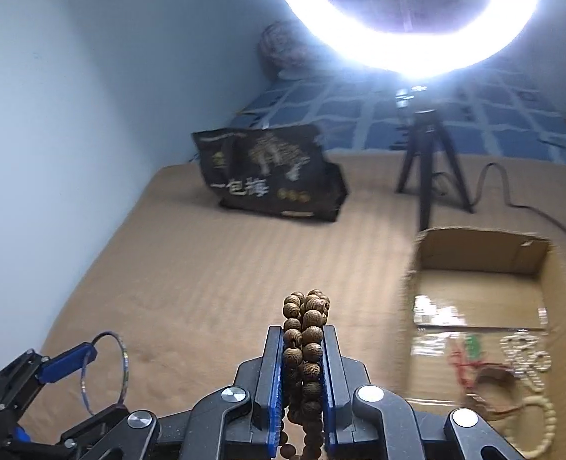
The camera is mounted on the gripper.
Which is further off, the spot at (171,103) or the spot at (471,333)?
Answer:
Probably the spot at (171,103).
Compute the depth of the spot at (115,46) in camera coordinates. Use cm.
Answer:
The spot at (115,46) sits about 54.3 cm away.
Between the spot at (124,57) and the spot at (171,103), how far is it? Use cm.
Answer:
It comes to 19.4 cm.
